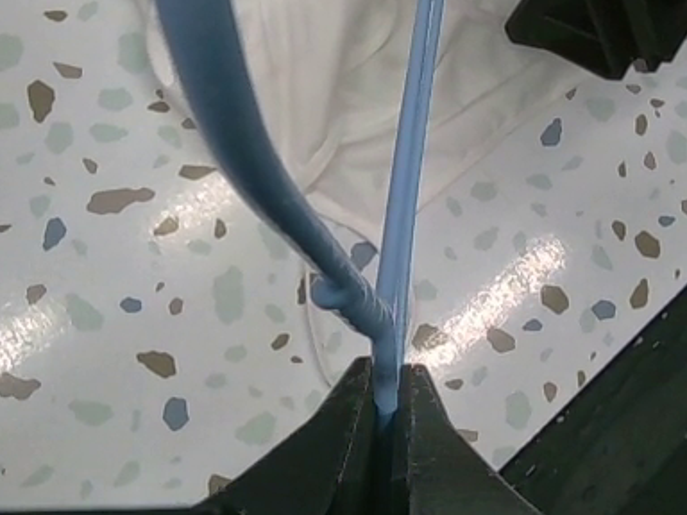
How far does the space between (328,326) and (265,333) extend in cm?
3.2

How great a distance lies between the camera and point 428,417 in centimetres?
10.6

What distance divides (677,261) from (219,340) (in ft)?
0.889

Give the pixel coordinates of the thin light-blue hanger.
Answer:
(415, 93)

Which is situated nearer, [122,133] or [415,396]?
[415,396]

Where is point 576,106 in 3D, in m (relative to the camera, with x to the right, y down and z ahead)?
(0.140, -0.091, 0.404)

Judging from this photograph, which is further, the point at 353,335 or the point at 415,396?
the point at 353,335

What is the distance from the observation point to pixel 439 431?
10.0 centimetres

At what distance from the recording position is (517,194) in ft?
1.285

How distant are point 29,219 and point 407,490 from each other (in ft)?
1.034

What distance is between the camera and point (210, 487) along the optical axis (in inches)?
13.77

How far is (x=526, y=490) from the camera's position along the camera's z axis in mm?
372

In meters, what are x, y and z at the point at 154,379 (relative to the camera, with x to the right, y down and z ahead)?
(-0.090, 0.059, 0.351)

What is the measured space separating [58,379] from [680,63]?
398 millimetres

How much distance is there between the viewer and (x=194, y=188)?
0.363 metres

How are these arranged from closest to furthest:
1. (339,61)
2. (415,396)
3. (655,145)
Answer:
1. (415,396)
2. (339,61)
3. (655,145)

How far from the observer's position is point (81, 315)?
1.145 ft

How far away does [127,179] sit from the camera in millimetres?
359
